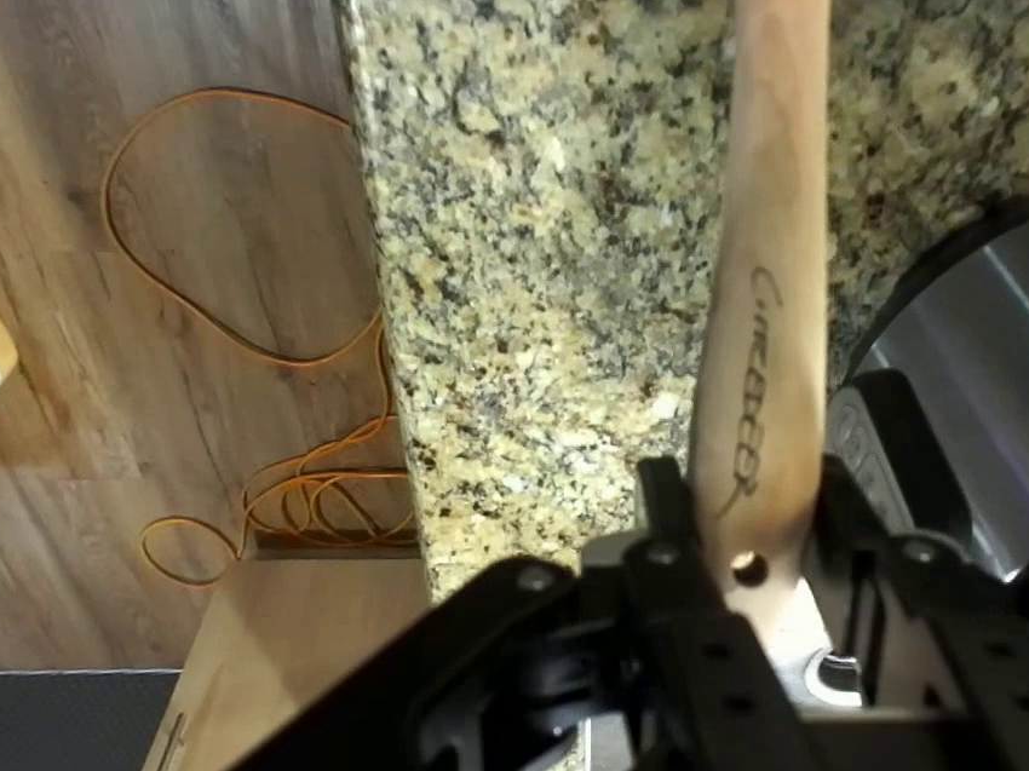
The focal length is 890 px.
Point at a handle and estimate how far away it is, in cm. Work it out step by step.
Pixel: (756, 441)
Endpoints: (711, 312), (826, 321)
Span in the image = sqrt((826 - 711)^2 + (321 - 312)^2) = 115 px
Physical span ≈ 2.0 cm
Depth = focal length * physical span / span in the image = 890 * 2.0 / 115 = 15.5 cm
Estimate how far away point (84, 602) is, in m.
1.89
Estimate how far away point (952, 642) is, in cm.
9.9
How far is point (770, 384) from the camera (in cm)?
15.3
